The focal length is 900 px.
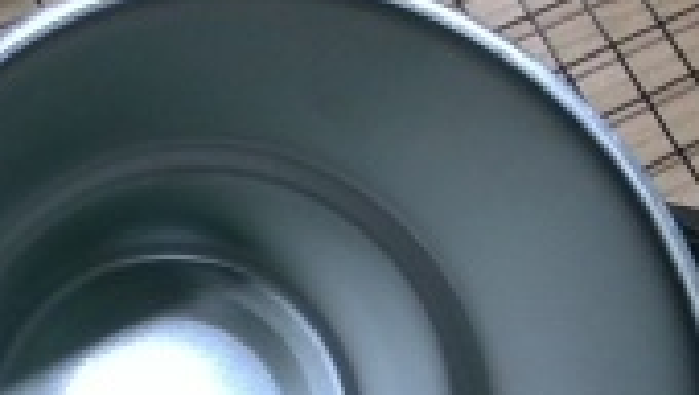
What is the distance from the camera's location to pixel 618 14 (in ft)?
0.670

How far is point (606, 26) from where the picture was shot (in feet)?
0.664

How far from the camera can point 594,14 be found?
0.664 ft

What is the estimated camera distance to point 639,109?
198 millimetres
